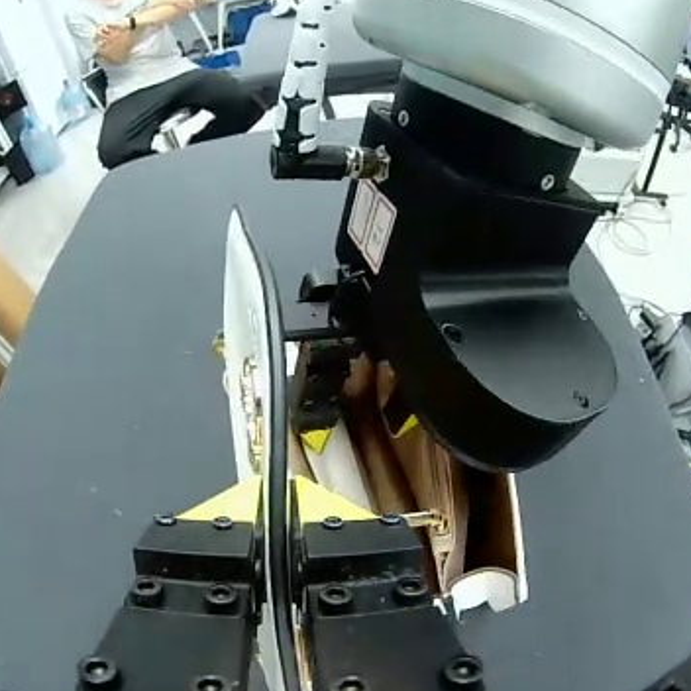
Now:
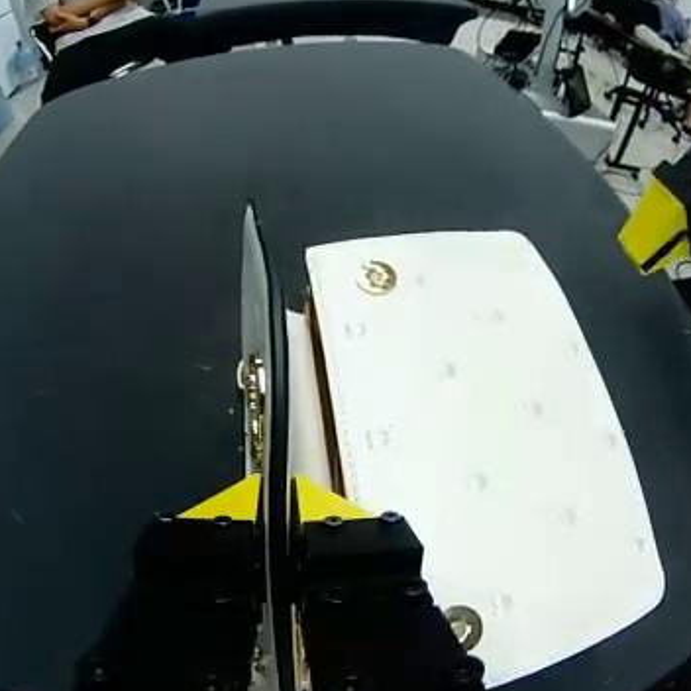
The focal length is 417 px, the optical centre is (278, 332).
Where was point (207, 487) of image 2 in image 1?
hidden
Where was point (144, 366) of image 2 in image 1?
[212, 411]
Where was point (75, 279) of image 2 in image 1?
[155, 343]
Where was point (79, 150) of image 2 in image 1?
[146, 225]
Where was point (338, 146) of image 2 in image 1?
hidden
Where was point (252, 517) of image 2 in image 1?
on the gripper
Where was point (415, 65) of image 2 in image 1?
hidden
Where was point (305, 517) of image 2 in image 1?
on the gripper
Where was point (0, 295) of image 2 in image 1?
[93, 351]
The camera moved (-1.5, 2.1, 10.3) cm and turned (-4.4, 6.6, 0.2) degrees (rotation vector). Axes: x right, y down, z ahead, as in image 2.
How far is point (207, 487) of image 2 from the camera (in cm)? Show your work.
In image 1: hidden, so can't triangulate
Estimated depth ≈ 19.8 cm
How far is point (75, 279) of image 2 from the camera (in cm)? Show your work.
In image 1: (155, 343)
Lens distortion: too large to triangulate
Estimated depth ≈ 29.0 cm
